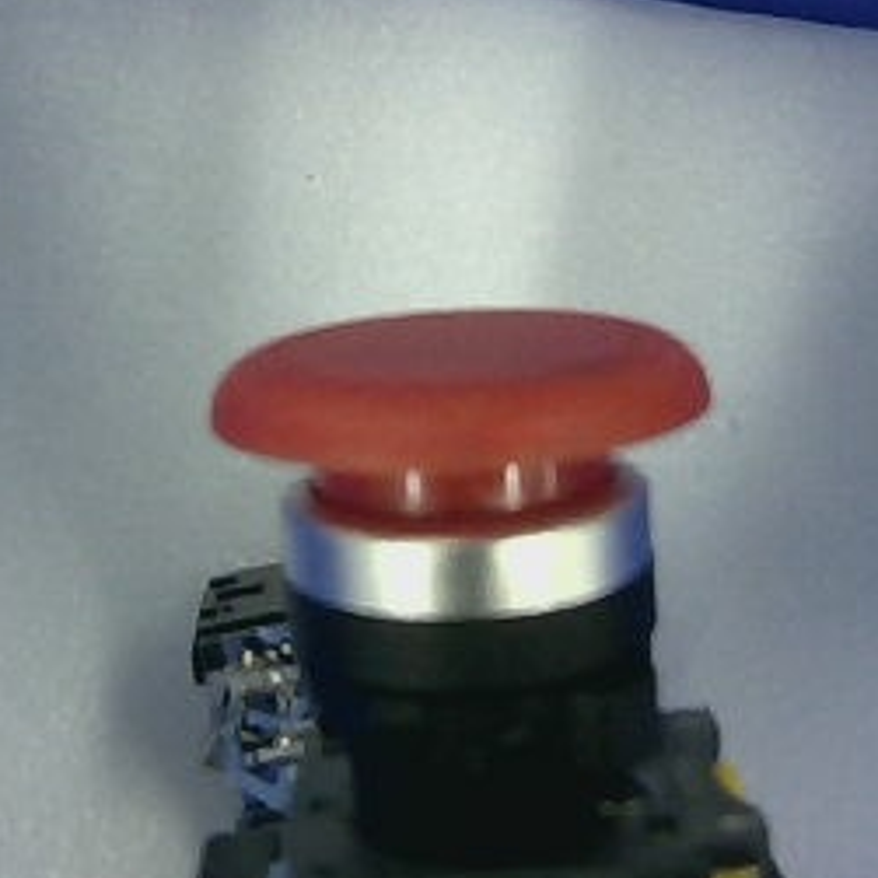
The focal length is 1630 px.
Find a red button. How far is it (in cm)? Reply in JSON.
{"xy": [459, 393], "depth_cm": 14.0}
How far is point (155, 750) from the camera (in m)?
0.214
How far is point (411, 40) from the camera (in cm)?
20.6
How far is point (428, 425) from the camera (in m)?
0.138
